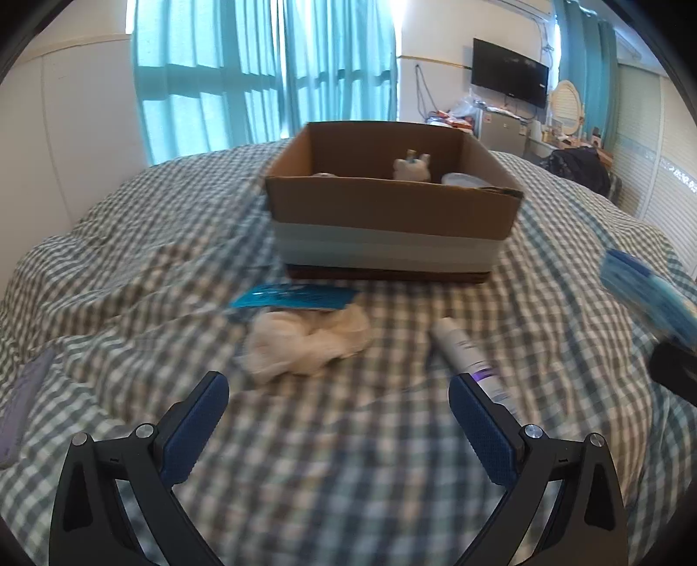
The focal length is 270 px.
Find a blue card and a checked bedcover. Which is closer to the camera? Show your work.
Blue card: at (292, 298), depth ≈ 20.1 cm
Checked bedcover: at (131, 261), depth ≈ 27.9 cm
Depths: 20.1 < 27.9
Closer: blue card
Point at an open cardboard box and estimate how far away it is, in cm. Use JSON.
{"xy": [392, 209], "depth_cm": 19.1}
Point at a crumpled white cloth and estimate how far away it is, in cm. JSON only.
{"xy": [305, 340], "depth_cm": 17.8}
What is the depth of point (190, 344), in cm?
18.0
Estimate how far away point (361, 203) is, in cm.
19.0
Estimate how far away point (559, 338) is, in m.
0.177
